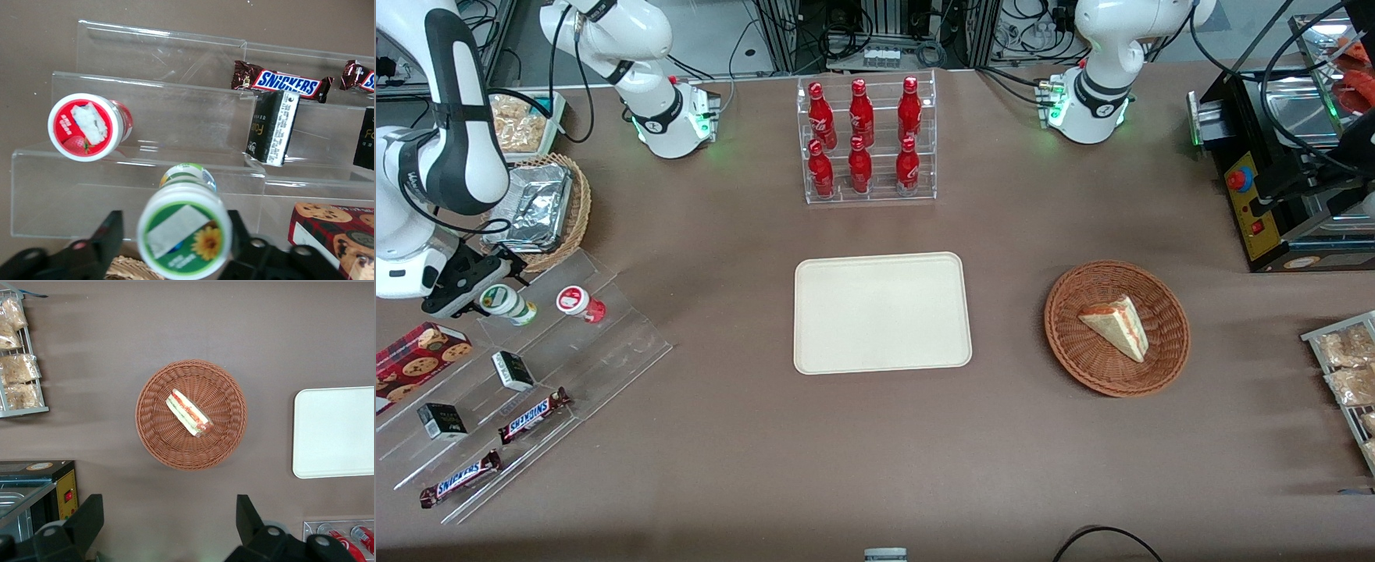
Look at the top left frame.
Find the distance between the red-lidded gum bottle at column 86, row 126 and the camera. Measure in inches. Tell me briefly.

Around 6.9 inches.

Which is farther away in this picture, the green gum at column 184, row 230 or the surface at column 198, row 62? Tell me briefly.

The surface at column 198, row 62 is deeper.

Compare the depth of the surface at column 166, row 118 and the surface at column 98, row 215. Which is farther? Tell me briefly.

Looks like the surface at column 166, row 118.

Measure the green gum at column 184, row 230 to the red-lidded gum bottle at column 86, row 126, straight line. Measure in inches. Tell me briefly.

My estimate is 4.3 inches.

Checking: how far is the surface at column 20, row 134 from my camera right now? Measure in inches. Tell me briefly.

Estimated at 13.1 inches.

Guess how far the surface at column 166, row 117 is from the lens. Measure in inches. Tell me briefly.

Its depth is about 13.6 inches.

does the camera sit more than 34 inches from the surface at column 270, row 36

No.

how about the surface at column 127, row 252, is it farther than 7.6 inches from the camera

Yes.

